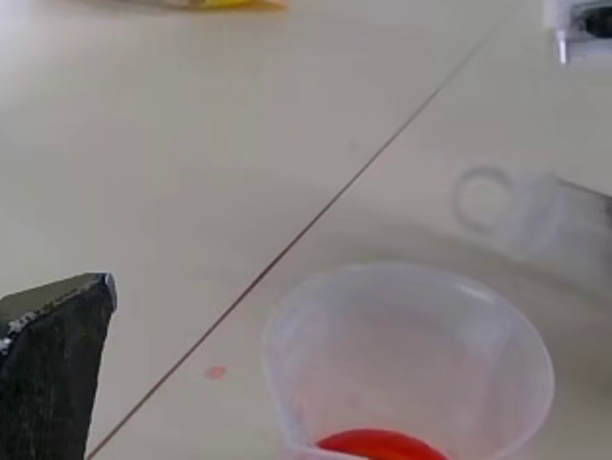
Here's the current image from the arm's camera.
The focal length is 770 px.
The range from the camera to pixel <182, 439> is 265 millimeters.
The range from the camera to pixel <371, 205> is 388 millimeters.
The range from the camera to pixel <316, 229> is 371 millimeters.
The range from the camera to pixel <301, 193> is 397 millimeters.
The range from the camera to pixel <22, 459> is 71 millimeters.
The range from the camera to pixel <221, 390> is 285 millimeters.
